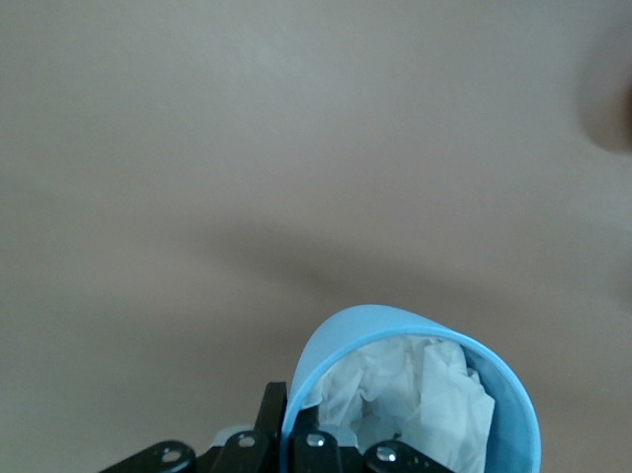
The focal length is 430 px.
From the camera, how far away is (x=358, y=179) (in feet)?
1.422

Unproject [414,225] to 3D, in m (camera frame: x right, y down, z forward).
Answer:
(0.104, -0.011, 0.448)

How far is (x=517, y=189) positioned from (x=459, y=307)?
0.142 m

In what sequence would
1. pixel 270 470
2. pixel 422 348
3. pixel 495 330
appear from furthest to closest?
pixel 495 330
pixel 422 348
pixel 270 470

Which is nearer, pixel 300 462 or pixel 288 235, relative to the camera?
pixel 300 462

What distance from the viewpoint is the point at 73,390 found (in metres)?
0.463

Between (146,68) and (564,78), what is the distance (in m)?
0.405

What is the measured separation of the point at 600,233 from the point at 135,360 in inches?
20.82

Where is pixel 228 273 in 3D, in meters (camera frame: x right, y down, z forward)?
(-0.092, 0.039, 0.446)

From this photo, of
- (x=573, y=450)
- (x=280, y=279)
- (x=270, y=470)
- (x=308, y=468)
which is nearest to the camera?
(x=308, y=468)

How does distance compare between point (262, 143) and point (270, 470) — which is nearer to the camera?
point (270, 470)

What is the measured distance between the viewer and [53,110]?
15.70 inches

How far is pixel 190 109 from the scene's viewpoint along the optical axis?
0.407 metres

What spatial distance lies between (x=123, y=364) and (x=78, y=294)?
9.0cm

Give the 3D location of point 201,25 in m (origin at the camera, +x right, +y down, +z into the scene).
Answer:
(-0.104, -0.193, 0.392)

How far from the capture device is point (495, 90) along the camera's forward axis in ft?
1.386

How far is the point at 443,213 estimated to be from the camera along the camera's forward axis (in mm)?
447

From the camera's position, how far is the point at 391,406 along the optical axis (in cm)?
14.3

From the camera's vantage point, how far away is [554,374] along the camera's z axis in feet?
1.642

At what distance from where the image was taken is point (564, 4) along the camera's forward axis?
16.09 inches

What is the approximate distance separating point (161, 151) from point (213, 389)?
0.865 feet

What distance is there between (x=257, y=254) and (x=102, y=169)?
17.1cm

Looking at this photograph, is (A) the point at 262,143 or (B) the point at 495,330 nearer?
(A) the point at 262,143
